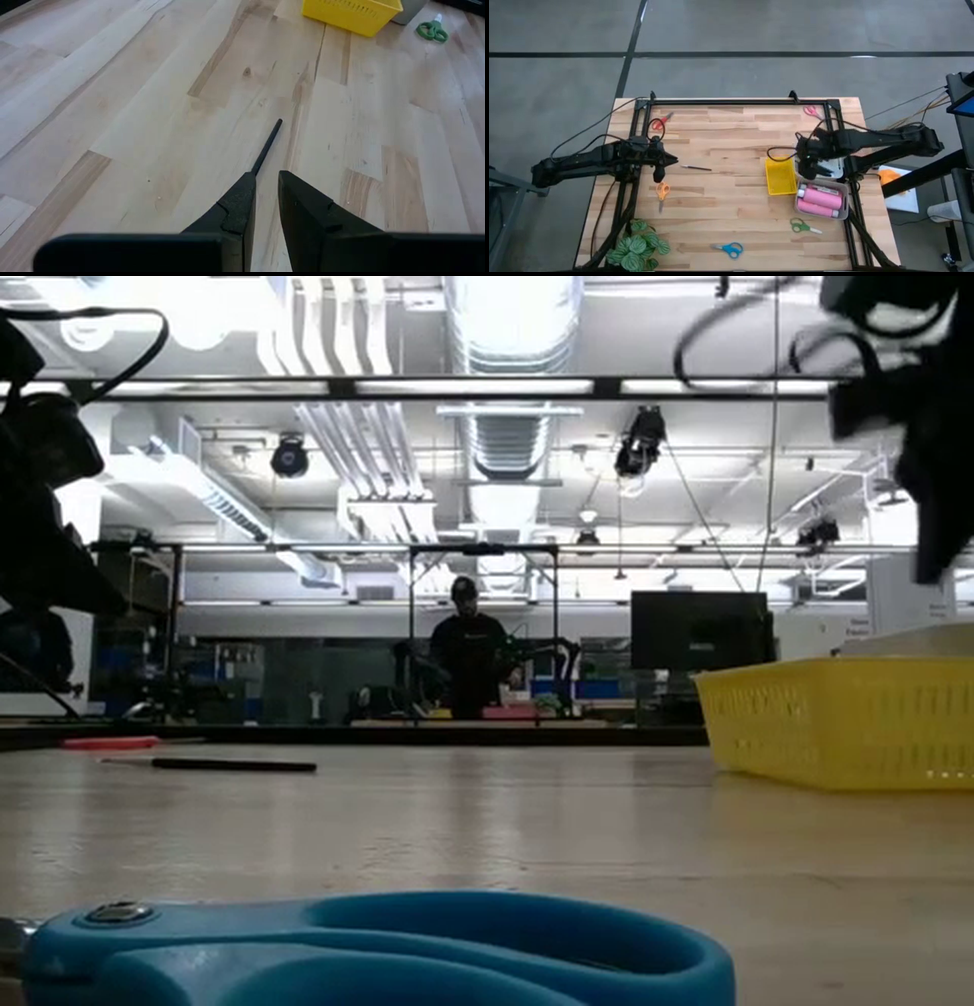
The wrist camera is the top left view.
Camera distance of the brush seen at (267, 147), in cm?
23.4 centimeters

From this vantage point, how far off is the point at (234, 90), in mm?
269 millimeters

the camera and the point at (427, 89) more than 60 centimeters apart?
No

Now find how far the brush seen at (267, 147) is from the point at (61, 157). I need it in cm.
17.1 centimeters

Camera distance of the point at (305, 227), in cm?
7.1 centimeters

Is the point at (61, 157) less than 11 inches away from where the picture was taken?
Yes

